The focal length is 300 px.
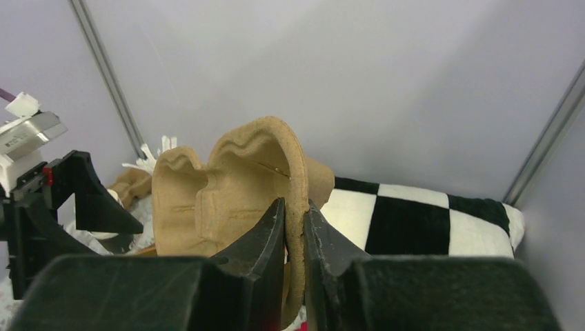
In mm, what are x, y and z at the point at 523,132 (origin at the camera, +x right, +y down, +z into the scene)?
(511, -81, 661)

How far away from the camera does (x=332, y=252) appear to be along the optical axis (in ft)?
0.265

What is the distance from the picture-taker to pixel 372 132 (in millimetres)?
781

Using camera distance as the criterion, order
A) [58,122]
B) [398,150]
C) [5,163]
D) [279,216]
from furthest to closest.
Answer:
1. [398,150]
2. [58,122]
3. [5,163]
4. [279,216]

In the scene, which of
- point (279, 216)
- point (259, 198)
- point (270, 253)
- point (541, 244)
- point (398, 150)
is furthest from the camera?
point (398, 150)

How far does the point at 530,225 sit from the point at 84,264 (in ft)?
2.772

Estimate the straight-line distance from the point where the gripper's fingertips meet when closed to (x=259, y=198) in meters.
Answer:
0.047

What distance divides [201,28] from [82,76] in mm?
411

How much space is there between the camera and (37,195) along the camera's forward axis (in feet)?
0.863

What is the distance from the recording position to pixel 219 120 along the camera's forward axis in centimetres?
92.2

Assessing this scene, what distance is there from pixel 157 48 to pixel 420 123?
73.7cm

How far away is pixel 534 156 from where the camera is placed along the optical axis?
0.670m

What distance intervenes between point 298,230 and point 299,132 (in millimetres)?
748

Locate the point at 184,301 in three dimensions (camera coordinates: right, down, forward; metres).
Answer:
(-0.011, 0.014, 0.030)

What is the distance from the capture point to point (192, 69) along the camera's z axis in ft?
2.750

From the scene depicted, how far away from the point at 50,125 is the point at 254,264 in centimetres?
30.7

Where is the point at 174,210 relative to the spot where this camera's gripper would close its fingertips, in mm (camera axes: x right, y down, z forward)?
(-109, 20, 121)

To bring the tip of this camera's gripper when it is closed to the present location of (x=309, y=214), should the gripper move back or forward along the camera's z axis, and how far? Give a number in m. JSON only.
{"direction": "back", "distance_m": 0.033}

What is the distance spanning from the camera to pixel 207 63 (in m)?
0.810

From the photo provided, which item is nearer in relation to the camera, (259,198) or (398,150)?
(259,198)

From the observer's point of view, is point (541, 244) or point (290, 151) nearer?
point (290, 151)

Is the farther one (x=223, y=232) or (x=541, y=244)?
(x=541, y=244)

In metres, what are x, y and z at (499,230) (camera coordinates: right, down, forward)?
(0.417, 0.127, 0.605)

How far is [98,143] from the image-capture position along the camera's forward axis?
0.961m

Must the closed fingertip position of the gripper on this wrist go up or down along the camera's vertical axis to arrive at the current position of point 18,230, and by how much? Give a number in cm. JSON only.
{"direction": "down", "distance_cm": 3.5}

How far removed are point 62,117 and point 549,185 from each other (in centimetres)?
123.0

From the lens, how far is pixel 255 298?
0.161 ft
